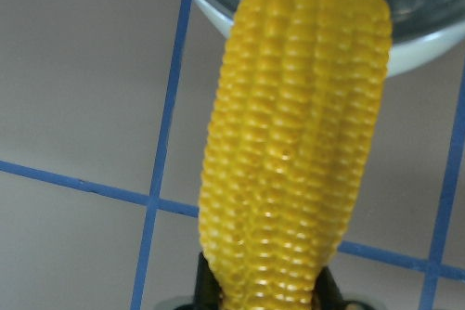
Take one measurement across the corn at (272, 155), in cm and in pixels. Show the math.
Actual size ≈ 4.9 cm
Edge pixels: (207, 142), (362, 174)
Size in pixels = √((362 - 207)² + (174 - 142)²) = 158 px
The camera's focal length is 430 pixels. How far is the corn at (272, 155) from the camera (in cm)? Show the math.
Distance from the camera = focal length × actual size / size in pixels = 430 × 4.9 / 158 = 13.3 cm
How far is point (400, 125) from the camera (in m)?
0.338
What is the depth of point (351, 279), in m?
0.347
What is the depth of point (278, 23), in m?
0.127
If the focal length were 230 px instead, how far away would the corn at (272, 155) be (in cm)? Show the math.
Distance from the camera = focal length × actual size / size in pixels = 230 × 4.9 / 158 = 7.1 cm
